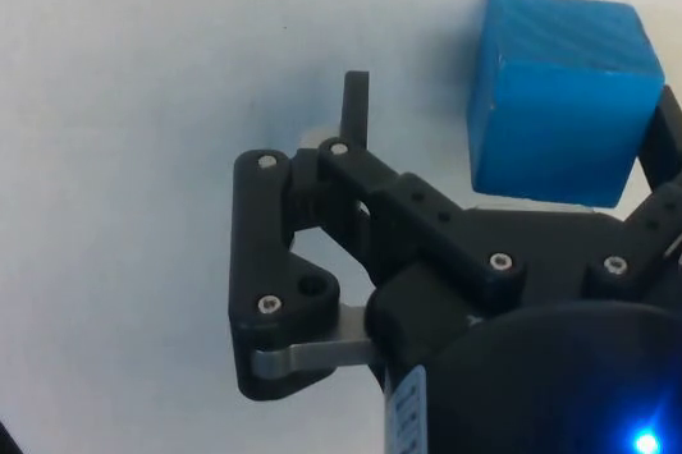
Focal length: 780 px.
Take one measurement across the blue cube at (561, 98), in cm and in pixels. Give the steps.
Actual span ≈ 6.0 cm
Edges: (473, 89), (653, 109)
Span in pixels = √((653 − 473)² + (109 − 89)²) = 181 px
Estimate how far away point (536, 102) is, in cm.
23.2
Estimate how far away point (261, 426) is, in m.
0.415
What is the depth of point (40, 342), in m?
0.373
